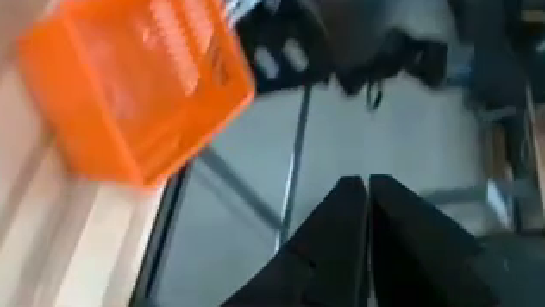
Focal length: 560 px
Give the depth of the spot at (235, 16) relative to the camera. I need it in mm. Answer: 551 millimeters
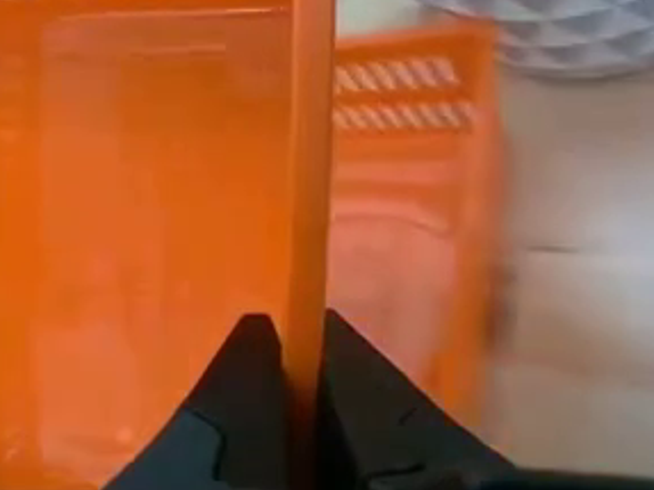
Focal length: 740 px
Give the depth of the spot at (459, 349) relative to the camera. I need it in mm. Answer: 251 millimeters
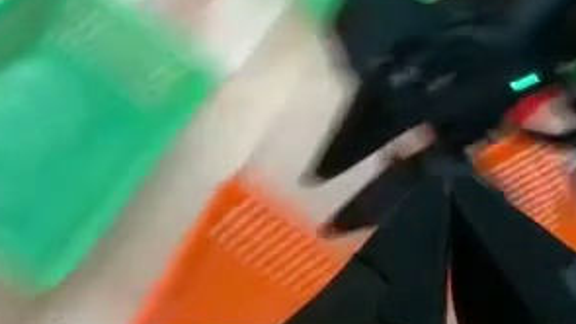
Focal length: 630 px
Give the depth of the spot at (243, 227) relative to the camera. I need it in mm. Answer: 420 millimeters
